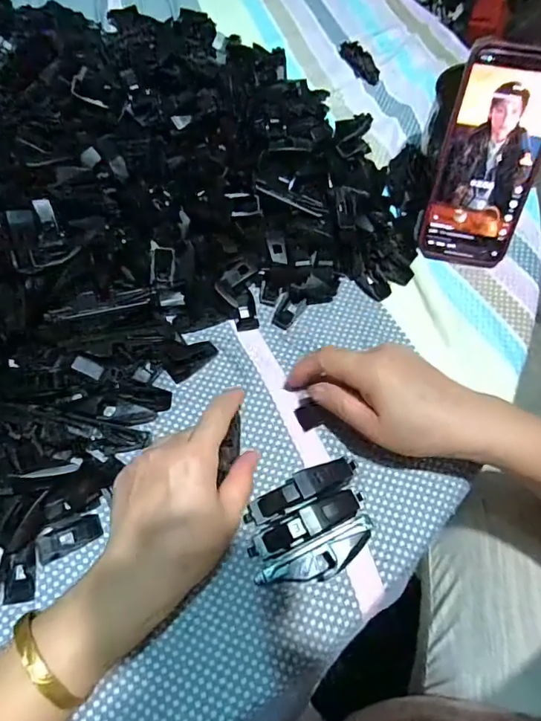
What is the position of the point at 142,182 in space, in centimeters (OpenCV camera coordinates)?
(-10.8, -14.9, 40.0)

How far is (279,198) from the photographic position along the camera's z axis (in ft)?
1.358

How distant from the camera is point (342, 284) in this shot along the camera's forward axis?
409mm

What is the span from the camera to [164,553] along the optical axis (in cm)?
25.9

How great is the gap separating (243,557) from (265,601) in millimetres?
29

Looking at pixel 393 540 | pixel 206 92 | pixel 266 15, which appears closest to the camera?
pixel 393 540

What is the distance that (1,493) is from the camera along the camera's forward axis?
0.307m

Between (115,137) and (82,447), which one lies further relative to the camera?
(115,137)

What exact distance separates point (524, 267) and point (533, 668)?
336 millimetres

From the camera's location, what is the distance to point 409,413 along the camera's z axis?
29.1 cm

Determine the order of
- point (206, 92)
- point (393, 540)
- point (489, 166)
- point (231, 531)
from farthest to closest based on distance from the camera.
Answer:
1. point (206, 92)
2. point (489, 166)
3. point (393, 540)
4. point (231, 531)

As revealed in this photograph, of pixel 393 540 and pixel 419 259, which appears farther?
pixel 419 259

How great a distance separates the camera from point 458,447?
28.8 centimetres

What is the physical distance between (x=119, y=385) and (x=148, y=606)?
15.4 centimetres

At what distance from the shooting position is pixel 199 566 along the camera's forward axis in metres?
0.266

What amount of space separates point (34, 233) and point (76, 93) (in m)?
0.142

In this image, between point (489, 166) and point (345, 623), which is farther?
point (489, 166)

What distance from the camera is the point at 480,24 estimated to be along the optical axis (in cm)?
213.2

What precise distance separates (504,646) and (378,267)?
13.13 inches

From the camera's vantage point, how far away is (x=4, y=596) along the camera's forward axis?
294 millimetres

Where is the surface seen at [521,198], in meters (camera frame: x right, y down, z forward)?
(0.208, -0.135, 0.395)

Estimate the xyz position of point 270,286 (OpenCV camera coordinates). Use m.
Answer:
(0.000, -0.063, 0.404)

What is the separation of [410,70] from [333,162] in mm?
233
